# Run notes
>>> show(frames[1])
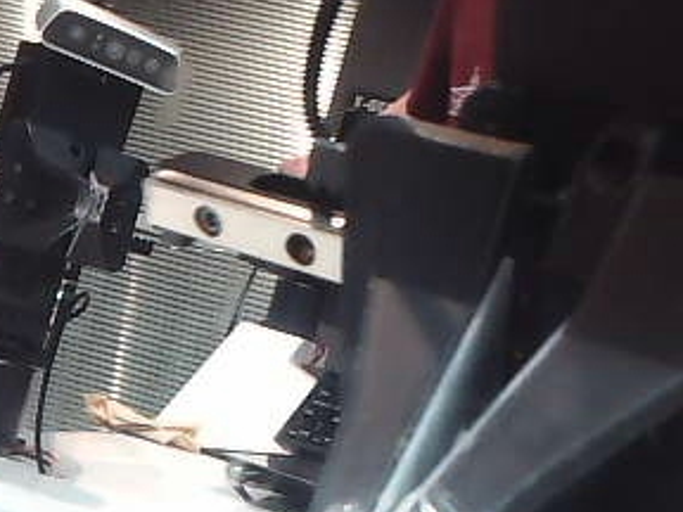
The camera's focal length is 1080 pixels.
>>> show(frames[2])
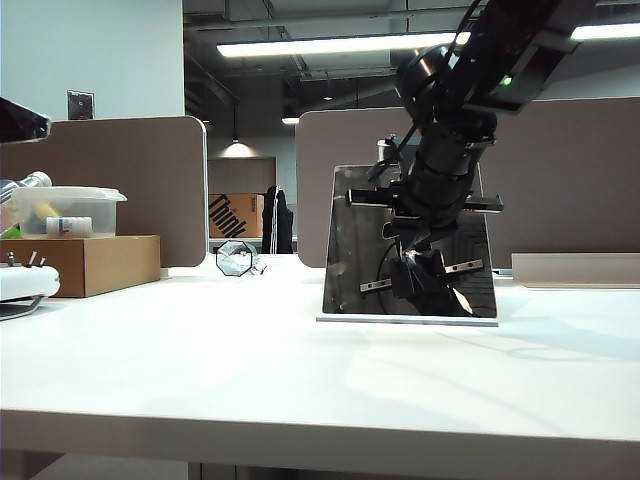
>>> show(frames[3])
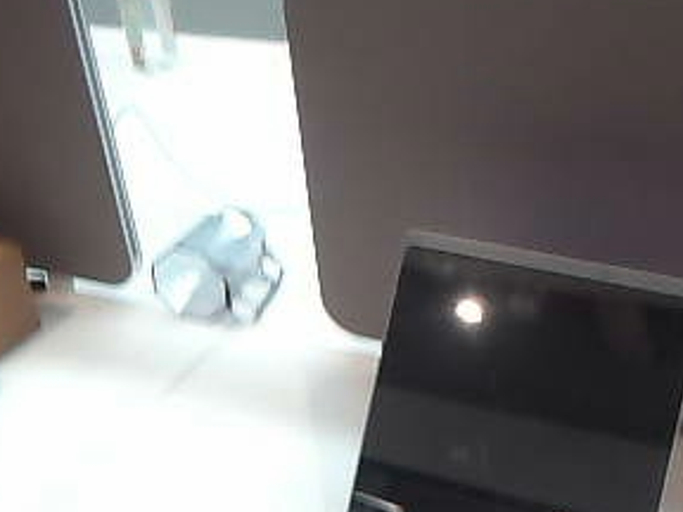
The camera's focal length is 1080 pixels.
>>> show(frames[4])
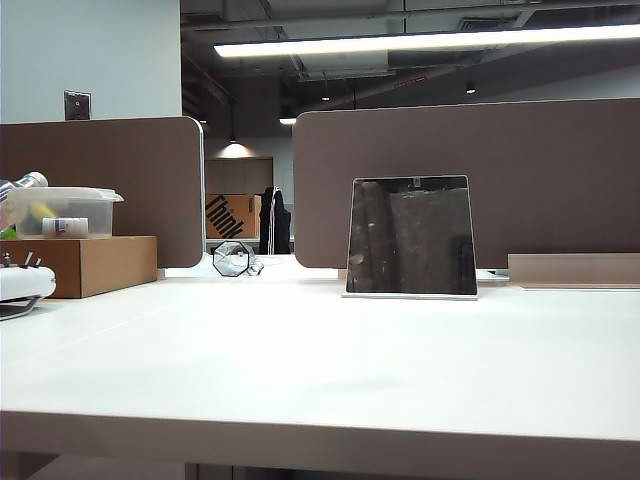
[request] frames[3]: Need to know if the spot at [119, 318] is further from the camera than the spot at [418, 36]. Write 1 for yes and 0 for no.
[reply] 1
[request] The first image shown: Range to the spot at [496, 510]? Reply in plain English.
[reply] I'd estimate 0.121 metres.
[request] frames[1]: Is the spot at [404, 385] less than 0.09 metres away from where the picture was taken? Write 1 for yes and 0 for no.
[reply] 0
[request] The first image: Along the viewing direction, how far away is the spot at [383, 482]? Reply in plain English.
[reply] The spot at [383, 482] sits about 0.124 metres away.
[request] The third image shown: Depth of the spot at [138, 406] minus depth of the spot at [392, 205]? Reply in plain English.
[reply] That's about 0.120 metres.
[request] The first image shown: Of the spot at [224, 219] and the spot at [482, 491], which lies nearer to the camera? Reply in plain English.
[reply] The spot at [482, 491] is nearer the lens.
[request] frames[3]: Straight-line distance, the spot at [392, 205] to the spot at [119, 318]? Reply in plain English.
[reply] Close to 0.369 metres.
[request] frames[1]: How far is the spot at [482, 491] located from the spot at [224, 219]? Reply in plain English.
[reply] 0.114 metres or so.
